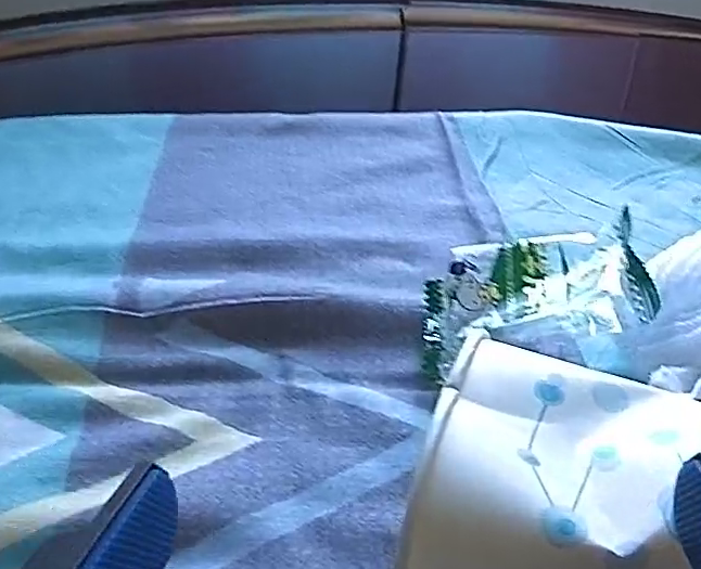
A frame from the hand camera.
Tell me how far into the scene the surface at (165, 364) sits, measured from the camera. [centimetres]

Estimated at 21.2 centimetres.

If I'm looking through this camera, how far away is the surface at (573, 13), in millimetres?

It's 689 millimetres away.

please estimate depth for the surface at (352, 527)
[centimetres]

Its depth is about 16.7 centimetres.

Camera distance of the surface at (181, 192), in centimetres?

It's roughly 30.9 centimetres from the lens.

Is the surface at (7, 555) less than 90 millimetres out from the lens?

No

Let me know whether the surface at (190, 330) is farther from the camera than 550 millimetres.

No

